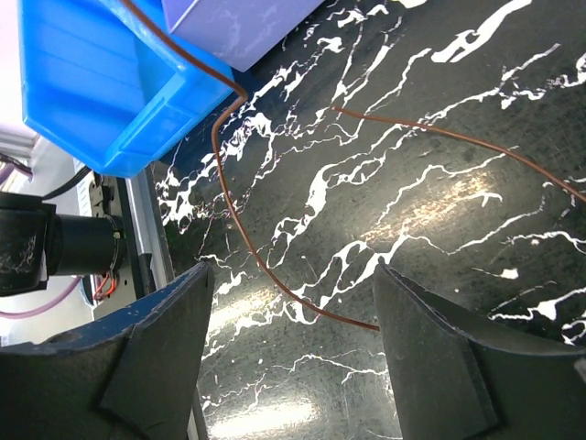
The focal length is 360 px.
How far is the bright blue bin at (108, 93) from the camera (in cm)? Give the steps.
Real size ≈ 17.9 cm
Edge pixels: (20, 22), (175, 143)
Apparent size = √((175 − 20)² + (143 − 22)²) = 197 px
Distance from the camera = focal length × real size ÷ apparent size = 360 × 17.9 ÷ 197 = 32.7 cm
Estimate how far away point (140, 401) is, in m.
0.08
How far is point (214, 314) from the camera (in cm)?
29.7
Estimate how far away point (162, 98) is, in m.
0.27
